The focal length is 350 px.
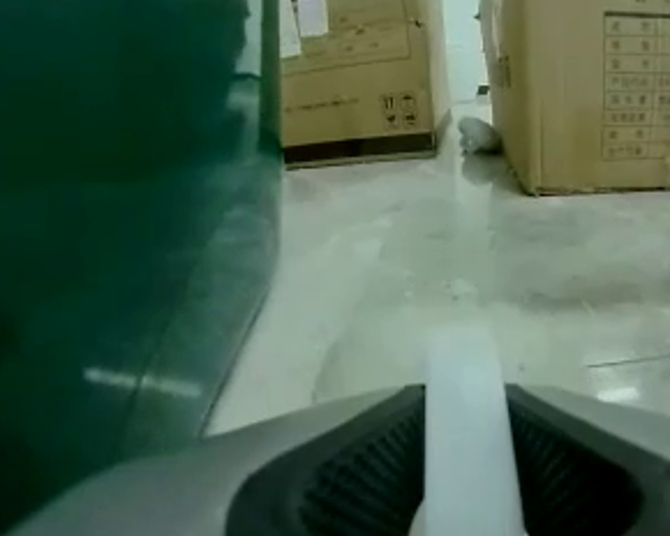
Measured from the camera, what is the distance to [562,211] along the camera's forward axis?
44.1cm

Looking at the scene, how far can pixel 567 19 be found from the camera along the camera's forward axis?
0.340m

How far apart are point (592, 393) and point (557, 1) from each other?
50.8 cm

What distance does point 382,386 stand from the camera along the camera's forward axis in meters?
0.269

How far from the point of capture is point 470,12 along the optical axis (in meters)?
2.275

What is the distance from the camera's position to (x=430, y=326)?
0.311 m

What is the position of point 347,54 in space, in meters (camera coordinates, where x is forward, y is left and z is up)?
(0.796, -0.004, 0.532)

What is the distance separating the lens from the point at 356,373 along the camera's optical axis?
0.288 m

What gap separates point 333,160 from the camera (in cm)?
97.0

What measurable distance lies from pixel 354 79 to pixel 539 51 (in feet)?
1.759

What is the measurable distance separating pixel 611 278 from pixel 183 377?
0.388 m

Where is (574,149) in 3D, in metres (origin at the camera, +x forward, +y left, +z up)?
(0.437, -0.367, 0.185)

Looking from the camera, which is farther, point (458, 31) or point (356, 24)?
point (458, 31)

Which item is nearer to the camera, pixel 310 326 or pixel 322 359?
pixel 322 359

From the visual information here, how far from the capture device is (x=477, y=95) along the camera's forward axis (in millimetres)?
2336

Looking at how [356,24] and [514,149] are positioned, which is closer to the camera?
[514,149]

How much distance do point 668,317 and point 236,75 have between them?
1.484ft
